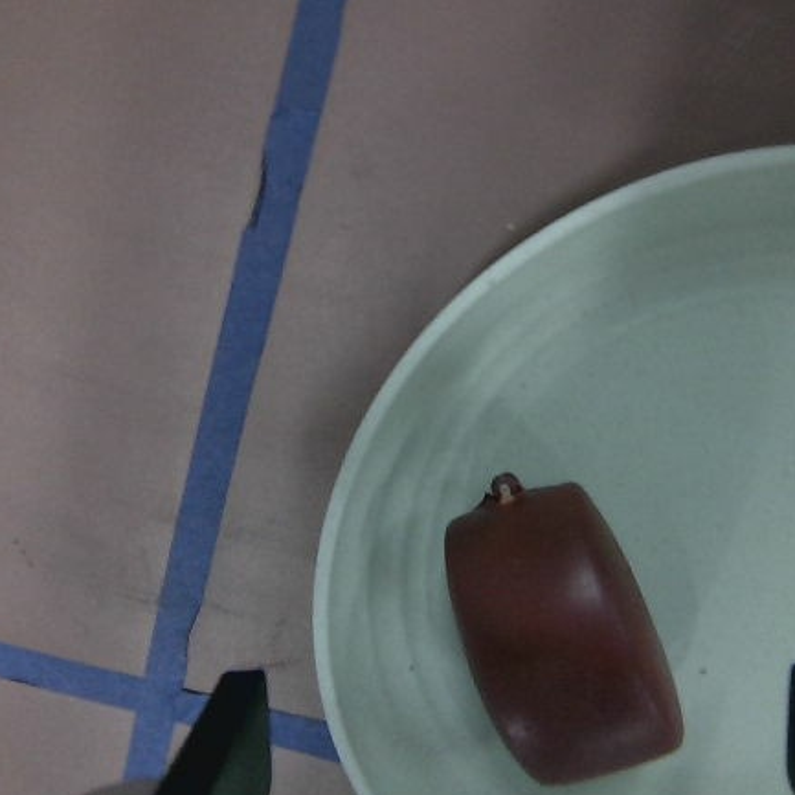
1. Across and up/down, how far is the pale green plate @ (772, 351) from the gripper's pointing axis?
The in-plane displacement from the gripper axis to the pale green plate @ (772, 351) amounts to 0.057 m to the right and 0.061 m up.
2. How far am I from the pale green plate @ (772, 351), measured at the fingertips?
About 0.090 m from the pale green plate @ (772, 351).
